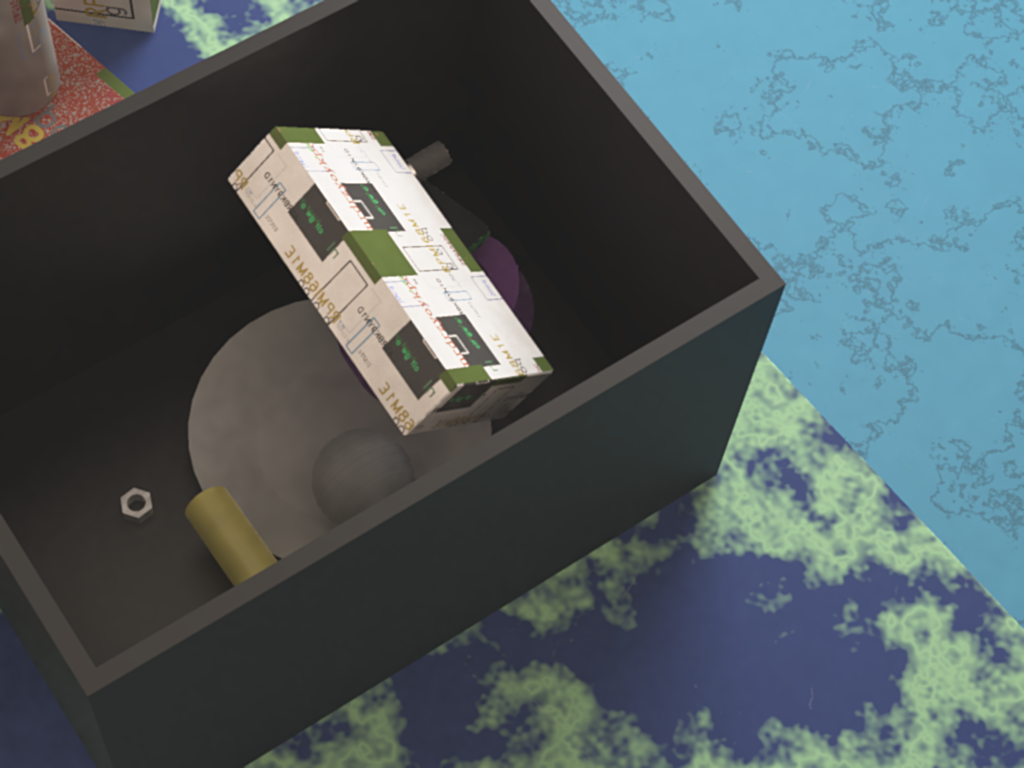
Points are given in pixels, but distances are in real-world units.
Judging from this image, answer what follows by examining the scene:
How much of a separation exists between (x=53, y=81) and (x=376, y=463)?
342mm

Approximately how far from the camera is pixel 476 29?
1147 mm

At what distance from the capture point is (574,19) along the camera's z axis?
219.5 centimetres

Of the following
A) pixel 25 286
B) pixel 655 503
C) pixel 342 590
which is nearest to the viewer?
pixel 342 590

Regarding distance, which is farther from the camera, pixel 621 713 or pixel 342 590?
pixel 621 713

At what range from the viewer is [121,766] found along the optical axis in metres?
0.980

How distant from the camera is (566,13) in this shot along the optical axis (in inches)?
86.54

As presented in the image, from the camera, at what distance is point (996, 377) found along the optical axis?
202.9cm

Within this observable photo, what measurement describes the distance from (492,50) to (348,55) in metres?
0.089

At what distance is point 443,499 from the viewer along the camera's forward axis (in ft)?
3.125

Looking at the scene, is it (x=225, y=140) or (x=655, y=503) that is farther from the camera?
(x=655, y=503)

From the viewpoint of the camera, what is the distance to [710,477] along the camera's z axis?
1191 mm

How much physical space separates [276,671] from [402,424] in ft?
0.447

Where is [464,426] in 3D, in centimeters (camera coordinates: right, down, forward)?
(-2.7, 2.4, 117.7)

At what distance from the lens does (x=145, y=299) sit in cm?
117.2

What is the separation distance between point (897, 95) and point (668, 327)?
3.720ft

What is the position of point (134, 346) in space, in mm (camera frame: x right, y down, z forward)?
(-219, -22, 1205)
